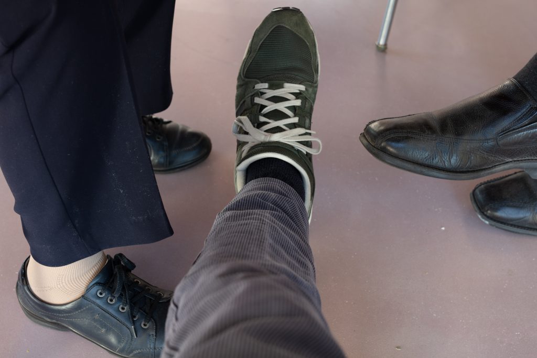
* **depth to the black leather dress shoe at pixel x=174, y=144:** 85 centimeters
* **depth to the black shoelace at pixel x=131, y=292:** 68 centimeters
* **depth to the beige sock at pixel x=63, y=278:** 66 centimeters
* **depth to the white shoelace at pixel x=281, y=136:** 76 centimeters
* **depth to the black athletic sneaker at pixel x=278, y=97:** 86 centimeters
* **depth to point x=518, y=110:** 76 centimeters
